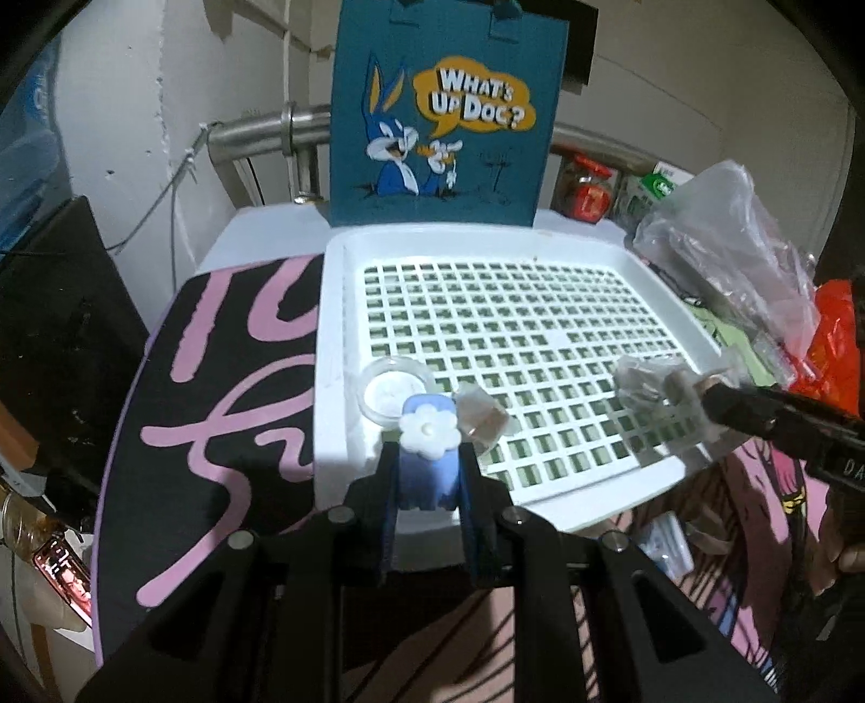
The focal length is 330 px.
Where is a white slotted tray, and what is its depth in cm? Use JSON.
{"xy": [530, 316], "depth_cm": 24.2}
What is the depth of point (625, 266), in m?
0.309
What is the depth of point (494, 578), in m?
0.064
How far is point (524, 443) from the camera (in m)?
0.167
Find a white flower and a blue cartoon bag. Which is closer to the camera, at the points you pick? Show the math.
White flower: at (431, 433), depth ~ 11.2 cm
Blue cartoon bag: at (446, 98), depth ~ 27.8 cm
Comparison: 11.2 < 27.8
Answer: white flower
